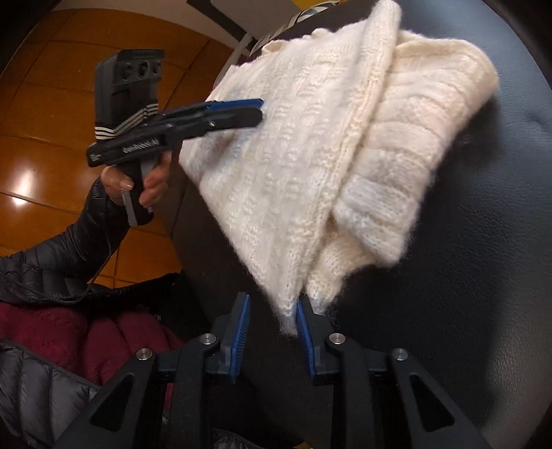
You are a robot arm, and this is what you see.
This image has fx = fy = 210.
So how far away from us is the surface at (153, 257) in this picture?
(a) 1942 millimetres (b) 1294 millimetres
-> b
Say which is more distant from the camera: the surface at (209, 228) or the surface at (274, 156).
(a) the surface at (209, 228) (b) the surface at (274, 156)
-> a
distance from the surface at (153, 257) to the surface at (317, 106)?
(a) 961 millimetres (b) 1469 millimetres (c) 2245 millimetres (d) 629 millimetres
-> b
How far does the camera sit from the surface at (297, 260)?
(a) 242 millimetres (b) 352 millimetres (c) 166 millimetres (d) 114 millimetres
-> d
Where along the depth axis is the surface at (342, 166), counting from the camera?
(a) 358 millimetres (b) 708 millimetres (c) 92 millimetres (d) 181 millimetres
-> c
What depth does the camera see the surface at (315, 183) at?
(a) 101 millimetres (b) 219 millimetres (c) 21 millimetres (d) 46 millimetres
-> a
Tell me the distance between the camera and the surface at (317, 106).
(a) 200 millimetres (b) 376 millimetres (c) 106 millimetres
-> c
